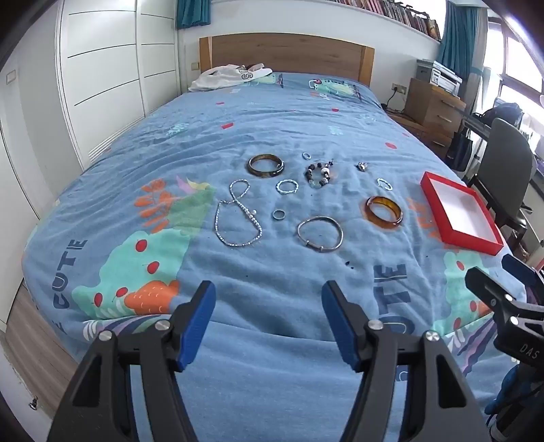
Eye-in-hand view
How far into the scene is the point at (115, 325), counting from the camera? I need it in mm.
179mm
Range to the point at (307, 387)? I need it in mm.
155mm
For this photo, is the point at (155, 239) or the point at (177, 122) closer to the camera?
the point at (155, 239)
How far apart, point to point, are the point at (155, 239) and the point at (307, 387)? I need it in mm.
288mm
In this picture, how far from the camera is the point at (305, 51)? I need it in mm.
1290mm
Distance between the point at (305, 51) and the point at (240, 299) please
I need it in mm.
1947mm
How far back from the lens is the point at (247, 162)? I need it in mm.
428mm
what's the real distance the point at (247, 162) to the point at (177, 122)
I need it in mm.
446mm
